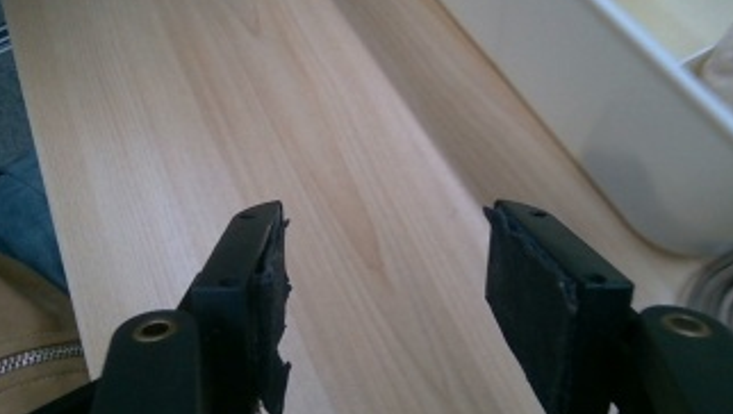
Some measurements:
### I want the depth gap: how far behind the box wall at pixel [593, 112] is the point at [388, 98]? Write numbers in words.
fifty-five millimetres

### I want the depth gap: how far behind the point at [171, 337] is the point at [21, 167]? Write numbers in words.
two hundred eighty-four millimetres

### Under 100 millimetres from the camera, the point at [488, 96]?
no

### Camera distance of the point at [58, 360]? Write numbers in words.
two hundred twenty-six millimetres

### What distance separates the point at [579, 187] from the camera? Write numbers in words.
two hundred four millimetres

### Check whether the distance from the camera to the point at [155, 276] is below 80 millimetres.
no

